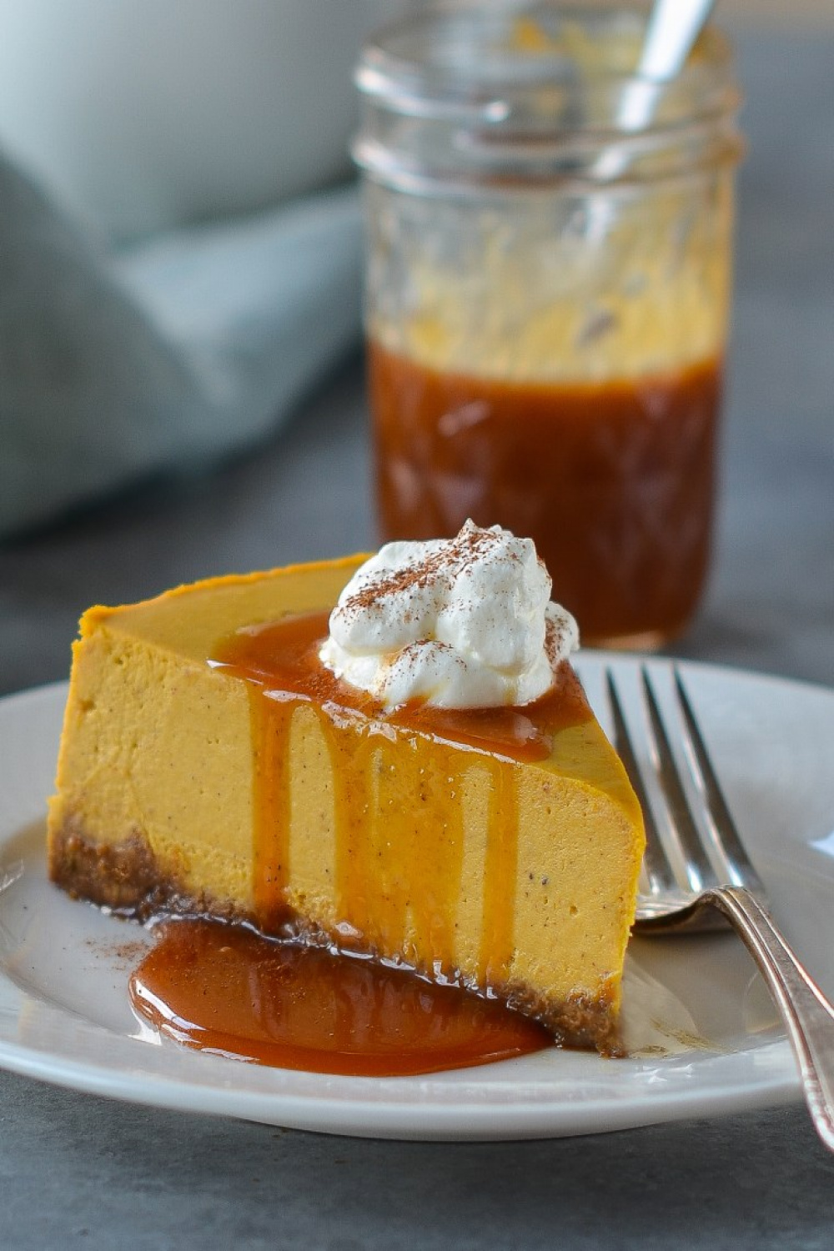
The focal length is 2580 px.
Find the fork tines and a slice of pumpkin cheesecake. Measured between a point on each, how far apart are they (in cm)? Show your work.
Fork tines: at (674, 785), depth ≈ 42.0 cm
Slice of pumpkin cheesecake: at (359, 777), depth ≈ 38.4 cm
Offset in the image plane ≈ 5.1 cm
Depth offset = 42.0 - 38.4 = 3.6 cm
Distance = √(offset in the image plane² + depth offset²) = √(5.1² + 3.6²) = 6.2 cm
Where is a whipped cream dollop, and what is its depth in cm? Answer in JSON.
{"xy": [451, 622], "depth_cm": 38.0}
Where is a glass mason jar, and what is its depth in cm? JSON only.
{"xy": [549, 298], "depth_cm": 49.4}
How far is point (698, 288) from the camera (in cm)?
50.5
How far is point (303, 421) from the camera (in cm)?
66.3
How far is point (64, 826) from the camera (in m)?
0.409
